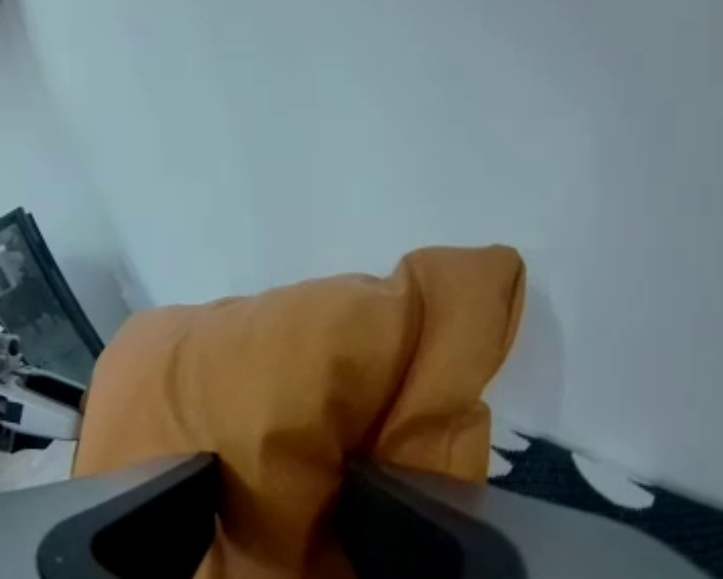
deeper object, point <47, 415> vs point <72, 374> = point <72, 374>
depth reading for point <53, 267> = 83.4 cm
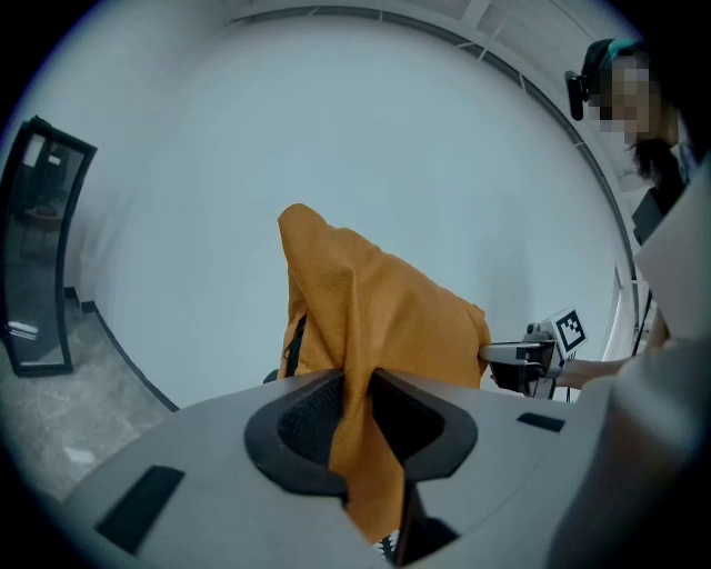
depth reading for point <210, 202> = 44.6 cm
